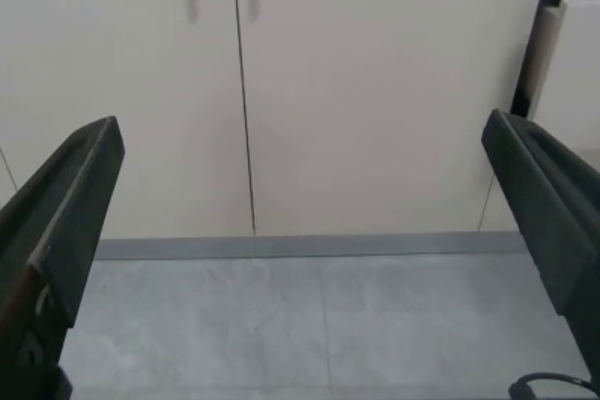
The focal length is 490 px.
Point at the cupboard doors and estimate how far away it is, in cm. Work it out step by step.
Pixel: (393, 26)
Endpoints: (242, 54), (521, 54)
Span in the image = 521 - 242 = 279 px
True span ≈ 39.7 cm
Distance = focal length · true span / span in the image = 490 · 39.7 / 279 = 69.7 cm
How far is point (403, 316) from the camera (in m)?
0.881
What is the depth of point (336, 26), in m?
0.663
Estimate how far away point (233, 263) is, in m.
0.985
